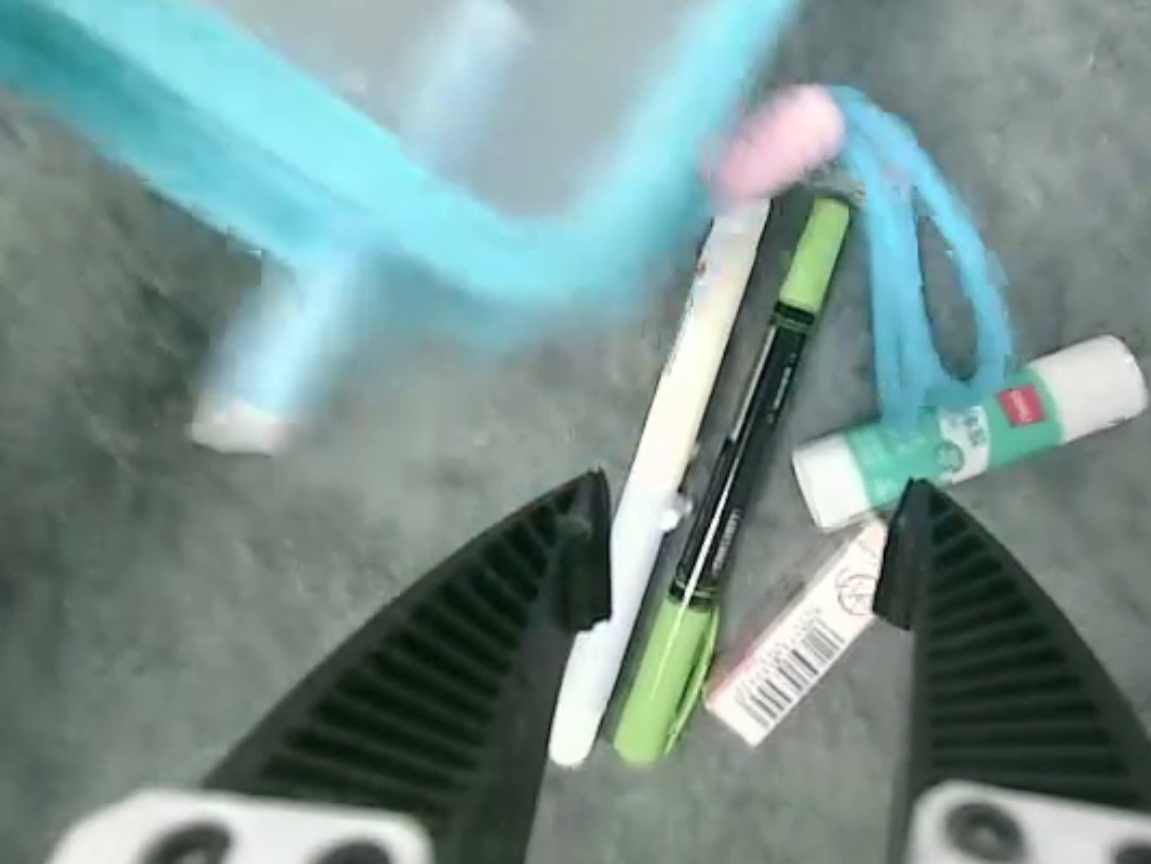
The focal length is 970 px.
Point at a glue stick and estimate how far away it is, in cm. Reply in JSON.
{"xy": [966, 433], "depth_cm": 22.9}
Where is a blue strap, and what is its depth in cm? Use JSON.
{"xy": [918, 279], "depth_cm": 23.6}
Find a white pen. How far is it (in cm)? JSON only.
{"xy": [659, 484], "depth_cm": 23.0}
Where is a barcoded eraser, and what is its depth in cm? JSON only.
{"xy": [795, 655], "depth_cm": 23.1}
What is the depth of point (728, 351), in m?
0.236
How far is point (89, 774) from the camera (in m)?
0.236
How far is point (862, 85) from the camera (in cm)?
23.2
